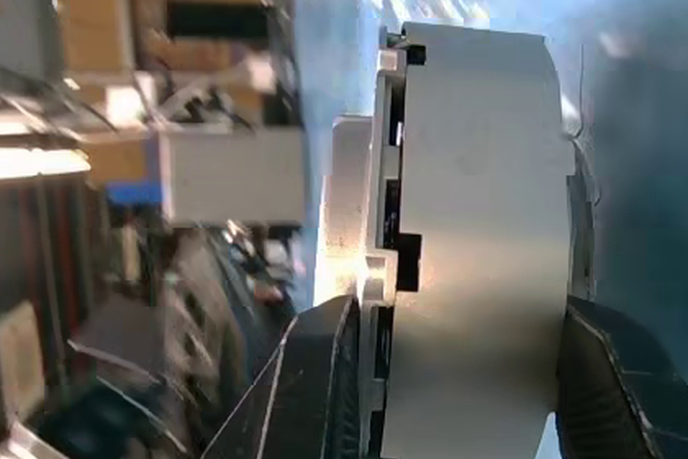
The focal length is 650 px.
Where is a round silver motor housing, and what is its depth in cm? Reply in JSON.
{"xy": [444, 212], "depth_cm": 8.7}
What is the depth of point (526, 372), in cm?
8.8
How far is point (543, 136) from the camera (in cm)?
9.4
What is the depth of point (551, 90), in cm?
10.0
